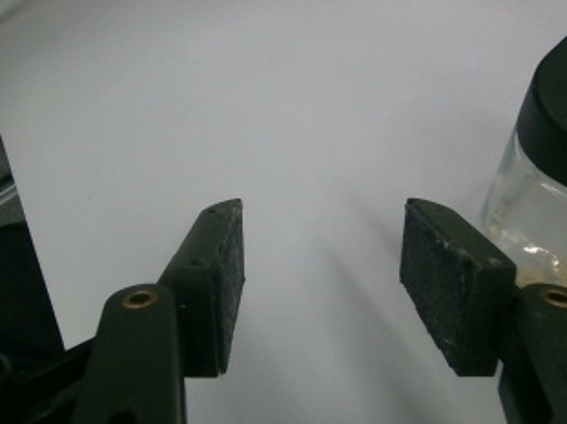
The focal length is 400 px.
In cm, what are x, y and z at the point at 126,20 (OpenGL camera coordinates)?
(-11.2, 13.7, -28.5)

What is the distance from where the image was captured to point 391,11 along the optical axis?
22.3 centimetres

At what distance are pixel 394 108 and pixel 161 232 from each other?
0.421 feet

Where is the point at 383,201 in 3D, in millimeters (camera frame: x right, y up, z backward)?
(43, 5, -170)

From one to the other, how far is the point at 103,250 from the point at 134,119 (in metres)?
0.08

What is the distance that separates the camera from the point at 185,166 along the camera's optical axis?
0.21 m

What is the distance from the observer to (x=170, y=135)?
223 millimetres

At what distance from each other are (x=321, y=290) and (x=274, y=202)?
0.05 m

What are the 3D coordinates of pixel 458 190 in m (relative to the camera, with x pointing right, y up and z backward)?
(0.073, 0.009, -0.163)

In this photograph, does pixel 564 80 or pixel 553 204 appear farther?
pixel 553 204

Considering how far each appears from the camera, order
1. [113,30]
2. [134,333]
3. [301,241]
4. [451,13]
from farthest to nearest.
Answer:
[113,30], [451,13], [301,241], [134,333]

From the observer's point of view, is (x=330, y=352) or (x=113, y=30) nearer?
(x=330, y=352)

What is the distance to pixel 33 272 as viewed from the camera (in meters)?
0.26

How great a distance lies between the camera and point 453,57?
197mm

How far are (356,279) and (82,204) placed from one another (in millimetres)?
153

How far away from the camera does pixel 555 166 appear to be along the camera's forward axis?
82 millimetres

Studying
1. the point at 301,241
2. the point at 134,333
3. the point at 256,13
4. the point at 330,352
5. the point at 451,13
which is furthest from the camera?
the point at 256,13

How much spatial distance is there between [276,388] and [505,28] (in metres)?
0.20

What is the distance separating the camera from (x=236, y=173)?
0.649 ft

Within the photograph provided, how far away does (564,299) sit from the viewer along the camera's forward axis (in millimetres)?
66

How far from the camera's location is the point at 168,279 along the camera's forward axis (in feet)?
0.24

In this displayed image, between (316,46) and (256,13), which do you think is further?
(256,13)
